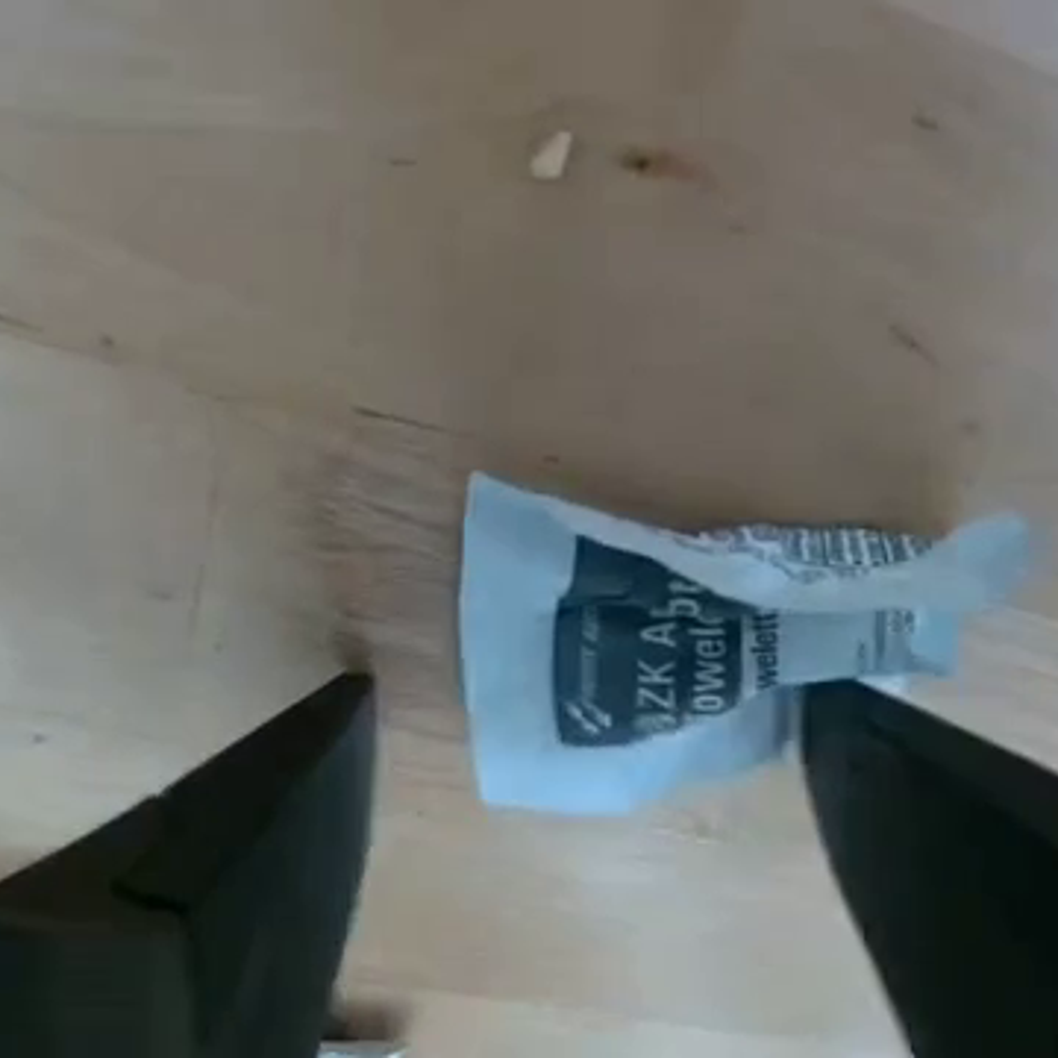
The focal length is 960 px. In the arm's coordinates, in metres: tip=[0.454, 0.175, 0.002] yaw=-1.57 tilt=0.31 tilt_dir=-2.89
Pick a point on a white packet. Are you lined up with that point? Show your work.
White packet: at (648, 633)
Where the gripper would land: (583, 704)
Error right in the image ≈ 0.004 m
Error up in the image ≈ 0.018 m
Image right, in the arm's axes = (cos(yaw), sin(yaw)) = (cos(-1.57), sin(-1.57)) = (0.001, -1.000)
Image up, in the arm's axes = (-sin(yaw), cos(yaw)) = (1.000, 0.001)
Move = error right × image right + error up × image up = 0.004 × (0.001, -1.000) + 0.018 × (1.000, 0.001) = (0.018, -0.004) m
Target = tip + move = (0.454, 0.175) + (0.018, -0.004) = (0.472, 0.171) m
Distance to move = √(0.018² + (-0.004)²) = 0.018 m
Lined up (within 0.02 m)? 0.018 < 0.02, so yes
